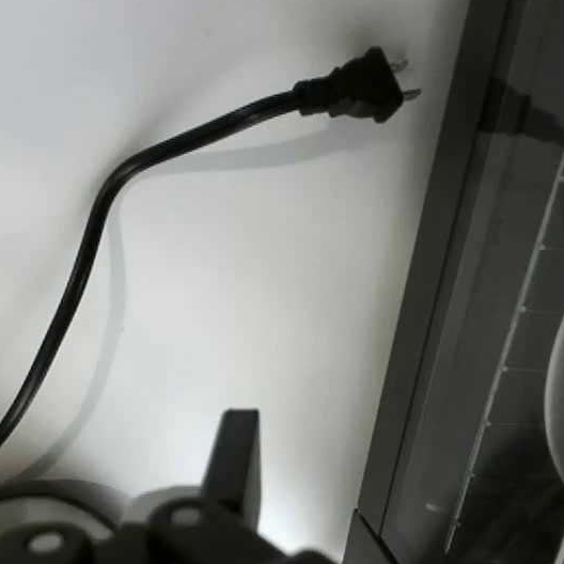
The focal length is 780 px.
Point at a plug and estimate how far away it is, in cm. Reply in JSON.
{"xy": [356, 91], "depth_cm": 29.0}
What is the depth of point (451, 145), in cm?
32.0
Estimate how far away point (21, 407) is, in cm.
33.7
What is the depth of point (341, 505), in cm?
41.5
